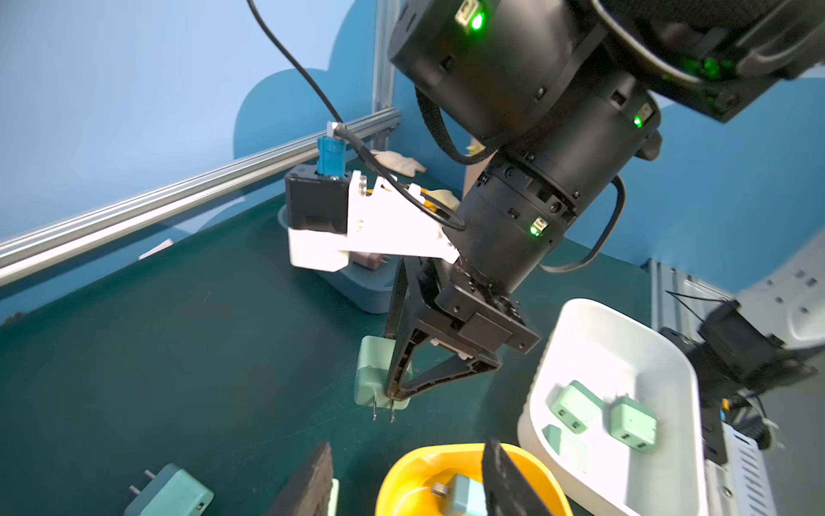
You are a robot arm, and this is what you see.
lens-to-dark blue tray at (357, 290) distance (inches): 15
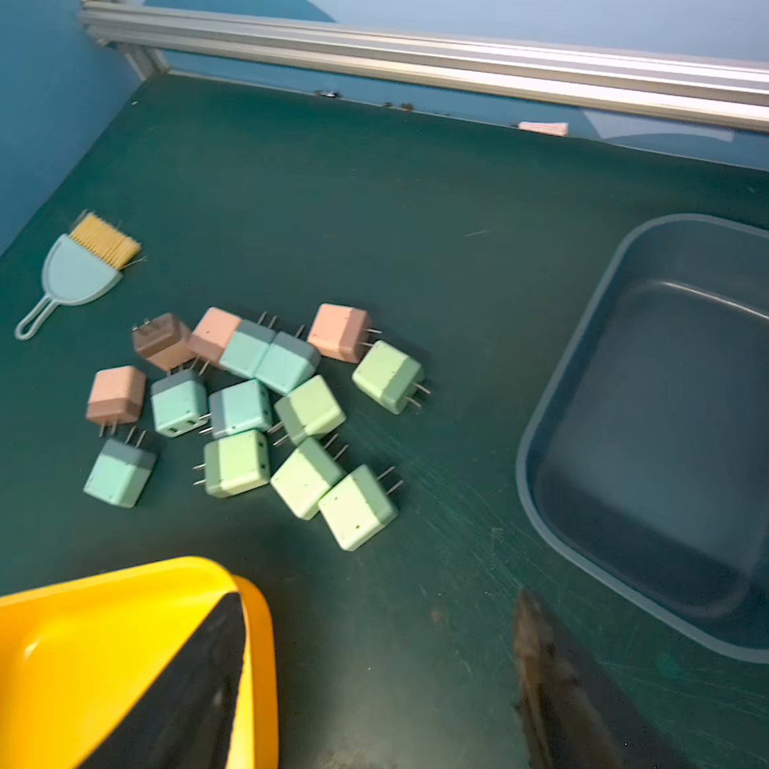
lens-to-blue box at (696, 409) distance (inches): 13
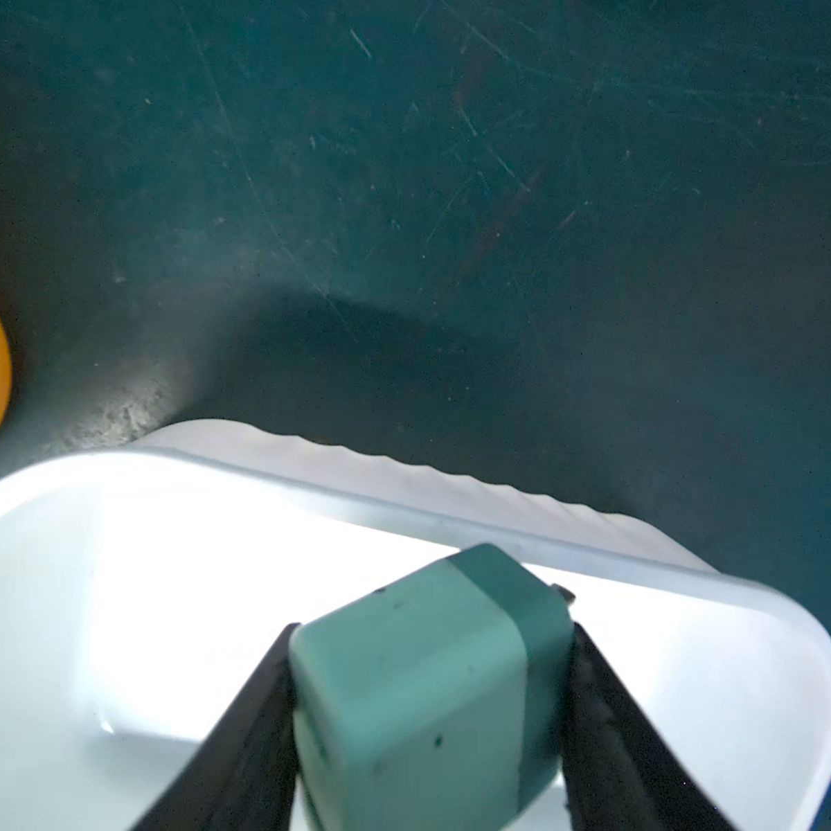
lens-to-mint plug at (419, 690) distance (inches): 3
